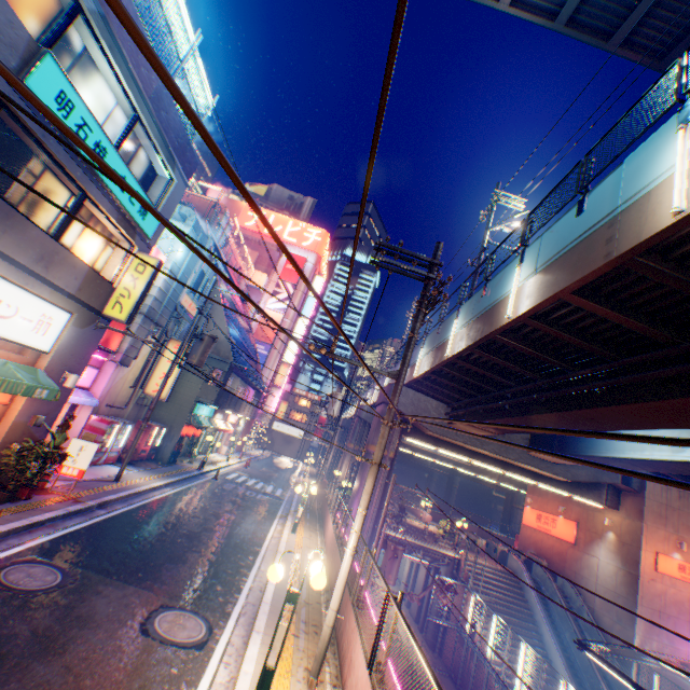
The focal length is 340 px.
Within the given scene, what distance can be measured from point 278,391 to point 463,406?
98.6ft

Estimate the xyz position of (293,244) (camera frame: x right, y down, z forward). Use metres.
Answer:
(-7.41, -14.58, 49.91)

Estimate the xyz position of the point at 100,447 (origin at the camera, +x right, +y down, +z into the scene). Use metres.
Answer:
(-10.98, 4.63, 15.51)

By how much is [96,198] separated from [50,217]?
48.5 inches

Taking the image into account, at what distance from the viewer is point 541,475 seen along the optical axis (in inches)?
920

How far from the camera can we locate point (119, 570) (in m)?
8.41

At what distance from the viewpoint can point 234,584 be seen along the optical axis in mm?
9672

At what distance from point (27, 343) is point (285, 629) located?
9.58 meters

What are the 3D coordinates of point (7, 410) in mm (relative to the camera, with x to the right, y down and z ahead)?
(-9353, 1805, 9547)

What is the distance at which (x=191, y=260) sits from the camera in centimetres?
1859

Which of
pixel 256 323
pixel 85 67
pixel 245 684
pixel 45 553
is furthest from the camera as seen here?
pixel 256 323

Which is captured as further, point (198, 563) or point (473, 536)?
point (473, 536)

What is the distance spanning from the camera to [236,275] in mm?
38562

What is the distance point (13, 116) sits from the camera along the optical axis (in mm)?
7184

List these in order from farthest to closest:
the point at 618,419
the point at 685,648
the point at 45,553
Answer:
the point at 685,648
the point at 618,419
the point at 45,553

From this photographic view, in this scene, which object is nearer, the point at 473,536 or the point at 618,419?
the point at 618,419

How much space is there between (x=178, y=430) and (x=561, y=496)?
3009cm

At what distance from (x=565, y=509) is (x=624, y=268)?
90.4 feet

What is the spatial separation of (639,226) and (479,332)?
21.0 feet

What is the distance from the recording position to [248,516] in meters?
16.7

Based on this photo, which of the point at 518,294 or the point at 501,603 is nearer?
the point at 518,294

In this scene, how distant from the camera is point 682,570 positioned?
20.8 metres

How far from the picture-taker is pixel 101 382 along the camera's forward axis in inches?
627
